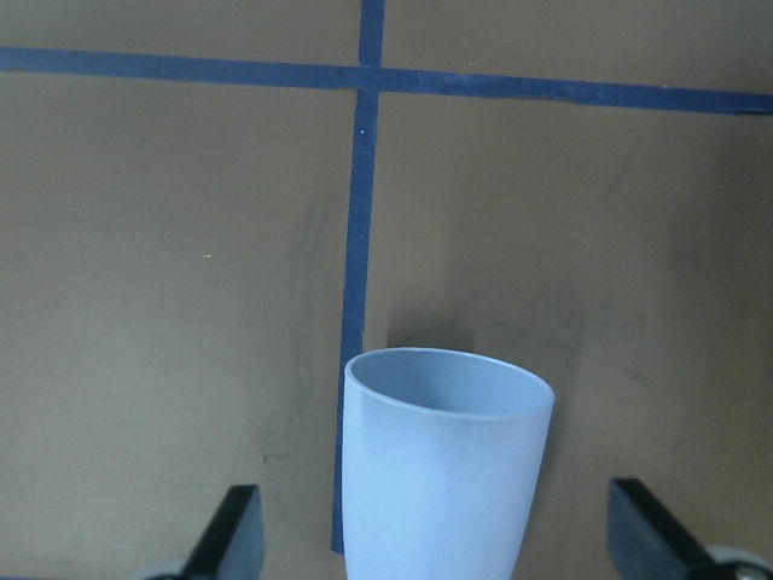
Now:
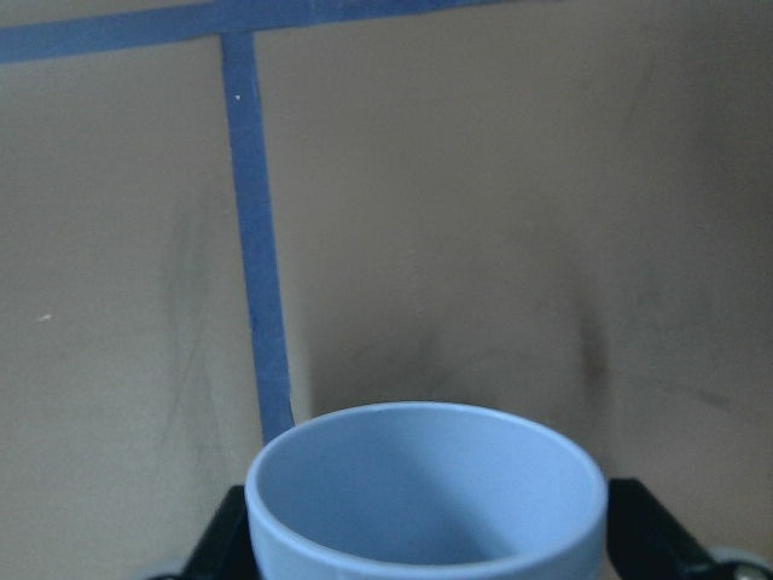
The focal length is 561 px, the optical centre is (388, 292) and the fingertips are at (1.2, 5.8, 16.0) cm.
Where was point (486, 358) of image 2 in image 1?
[494, 327]
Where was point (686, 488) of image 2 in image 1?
[611, 432]
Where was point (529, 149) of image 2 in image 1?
[544, 197]
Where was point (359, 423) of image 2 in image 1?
[409, 356]
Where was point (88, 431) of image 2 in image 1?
[228, 335]
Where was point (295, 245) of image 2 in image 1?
[383, 235]
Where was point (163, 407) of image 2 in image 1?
[278, 328]
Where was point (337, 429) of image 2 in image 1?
[392, 358]
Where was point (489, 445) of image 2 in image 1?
[490, 380]
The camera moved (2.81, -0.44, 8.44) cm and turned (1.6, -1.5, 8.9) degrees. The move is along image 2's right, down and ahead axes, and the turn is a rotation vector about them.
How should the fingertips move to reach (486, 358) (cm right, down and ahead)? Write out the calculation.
Same point in image 1: (494, 327)
Lens distortion: small
Corrected for the turn = (494, 327) rotated by (-1.6, 1.5, -8.9) degrees = (515, 325)
Parallax in y = 325 - 358 = -33 px
Pixels from centre = 325 - 292 = 33 px
Depth = (focal length × move down - pixels from centre × move ahead) / parallax = (561 × (-0.44) - 33 × 8.44) / (-33) = (-246.84 - 278.52) / (-33) = -525.36 / (-33) = 15.9 cm
Right of the camera = (x - centre x) × depth / focal length = (486 - 388) × 15.9 / 561 = 2.8 cm
Down from the camera = (y - centre y) × depth / focal length = (358 - 292) × 15.9 / 561 = 1.9 cm
From the fingertips = (right, down, depth) - fingertips = (2.8, 1.9, 15.9) - (1.2, 5.8, 16.0) = (1.6, -3.9, -0.1) cm
Would closing now pinch that exact spot? no
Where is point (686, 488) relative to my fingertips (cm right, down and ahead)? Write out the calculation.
Same point in image 1: (611, 432)
Lens distortion: small
Corrected for the turn = (611, 432) rotated by (-1.6, 1.5, -8.9) degrees = (650, 412)
Parallax in y = 412 - 488 = -76 px
Pixels from centre = 412 - 292 = 120 px
Depth = (focal length × move down - pixels from centre × move ahead) / parallax = (561 × (-0.44) - 120 × 8.44) / (-76) = (-246.84 - 1012.8) / (-76) = -1259.64 / (-76) = 16.6 cm
Right of the camera = (x - centre x) × depth / focal length = (686 - 388) × 16.6 / 561 = 8.8 cm
Down from the camera = (y - centre y) × depth / focal length = (488 - 292) × 16.6 / 561 = 5.8 cm
From the fingertips = (right, down, depth) - fingertips = (8.8, 5.8, 16.6) - (1.2, 5.8, 16.0) = (7.6, 0.0, 0.6) cm
Would closing now pinch that exact spot? no
